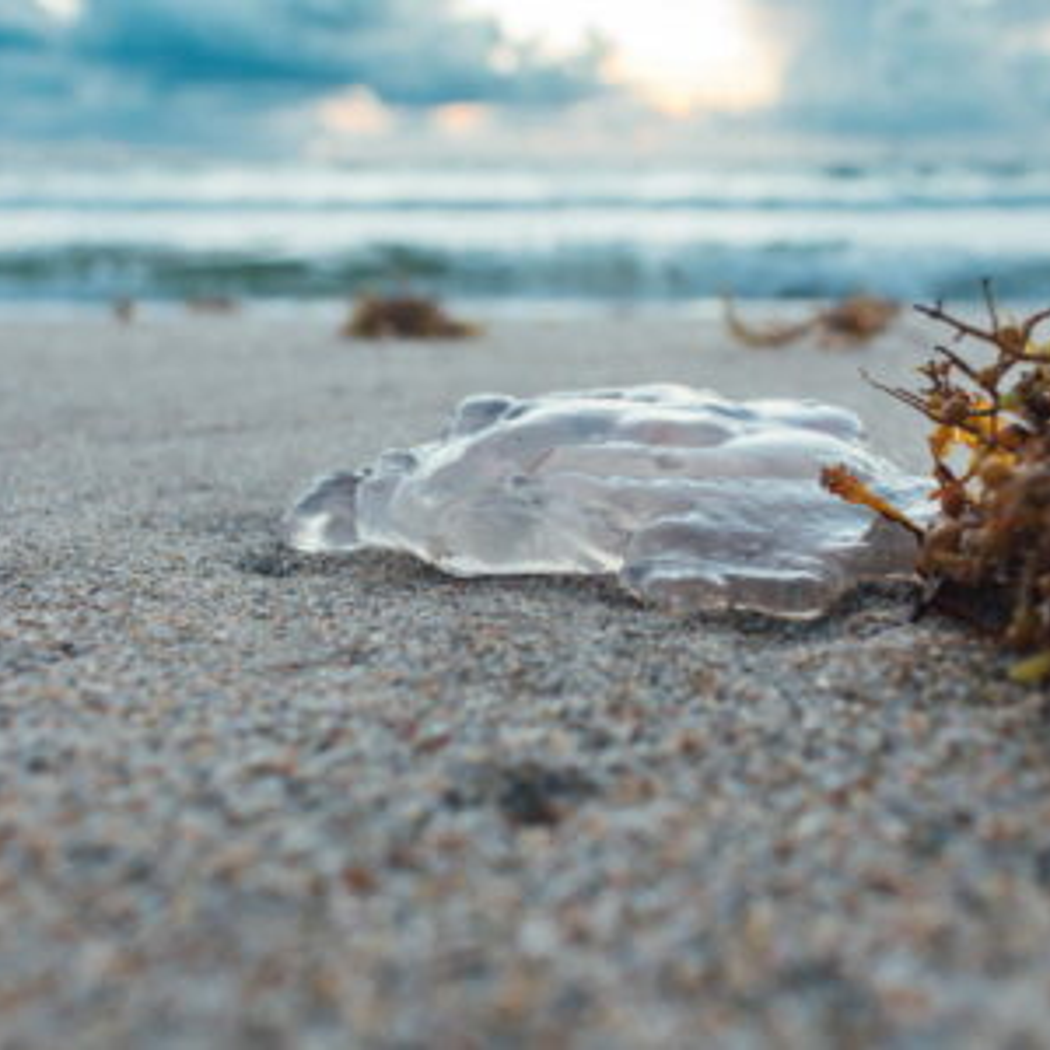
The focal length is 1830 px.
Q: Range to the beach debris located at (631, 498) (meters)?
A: 0.600 meters
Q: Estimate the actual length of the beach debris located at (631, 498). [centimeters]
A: 20.2 centimeters
